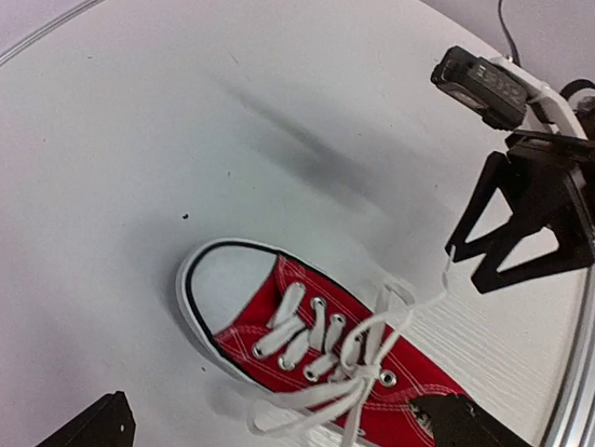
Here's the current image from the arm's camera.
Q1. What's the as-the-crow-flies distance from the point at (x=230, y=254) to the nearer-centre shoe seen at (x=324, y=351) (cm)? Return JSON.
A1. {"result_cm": 8.3}

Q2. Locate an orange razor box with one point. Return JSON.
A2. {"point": null}

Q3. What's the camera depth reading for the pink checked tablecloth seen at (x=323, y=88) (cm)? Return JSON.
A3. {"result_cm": null}

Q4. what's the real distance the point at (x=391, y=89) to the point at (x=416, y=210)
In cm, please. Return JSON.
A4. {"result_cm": 15.5}

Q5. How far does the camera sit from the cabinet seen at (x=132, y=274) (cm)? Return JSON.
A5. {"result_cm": null}

